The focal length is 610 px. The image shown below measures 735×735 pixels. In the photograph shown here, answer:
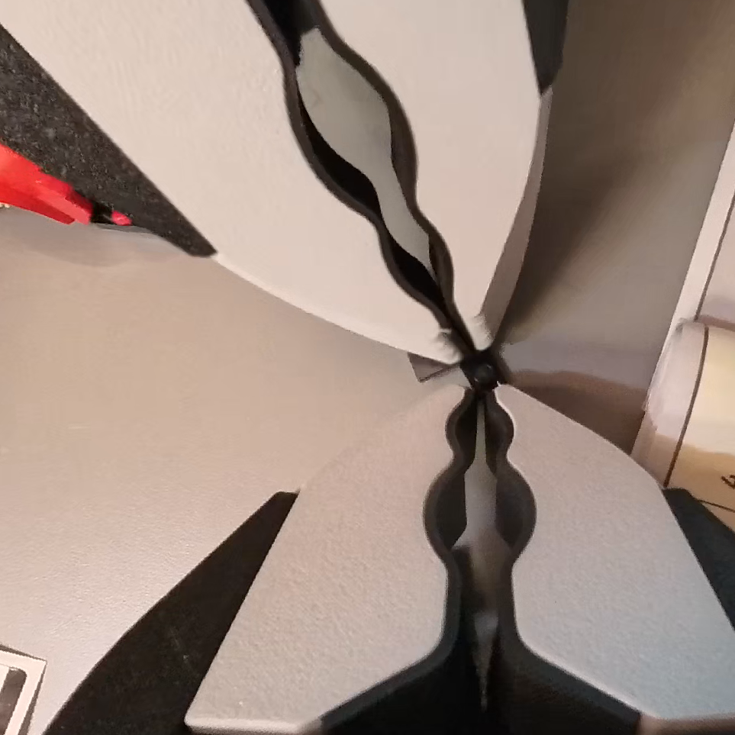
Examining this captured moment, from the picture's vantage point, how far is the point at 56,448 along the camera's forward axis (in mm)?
169

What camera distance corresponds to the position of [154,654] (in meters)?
0.074

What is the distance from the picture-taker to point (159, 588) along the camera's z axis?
154mm

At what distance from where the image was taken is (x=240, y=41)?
0.291ft

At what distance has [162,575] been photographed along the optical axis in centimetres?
15.4

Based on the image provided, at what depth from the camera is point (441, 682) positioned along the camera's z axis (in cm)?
6.6

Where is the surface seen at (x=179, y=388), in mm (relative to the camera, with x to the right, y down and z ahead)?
(-44, 7, 165)

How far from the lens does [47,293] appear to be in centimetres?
18.0

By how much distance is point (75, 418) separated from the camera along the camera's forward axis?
170mm

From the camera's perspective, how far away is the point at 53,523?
0.164 meters
